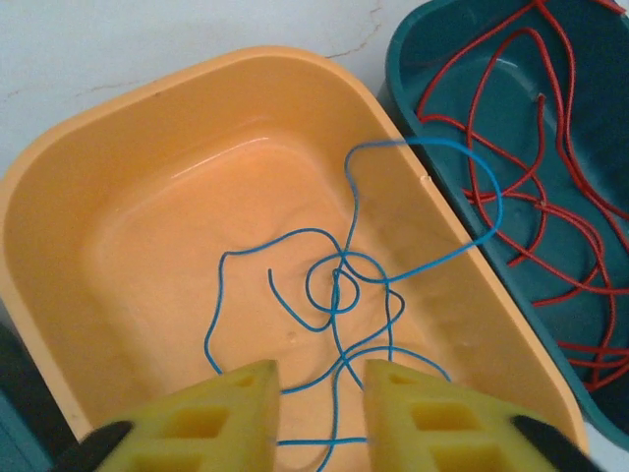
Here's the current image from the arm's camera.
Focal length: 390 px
Compared with the jaws, the dark teal bin at (442, 25) is off to the right.
The fingertips would draw even with the dark teal bin at (442, 25) after a forward move of 173 mm.
As shown by the wrist cam, the gripper reaches the dark teal bin at (442, 25) in aim by moving up.
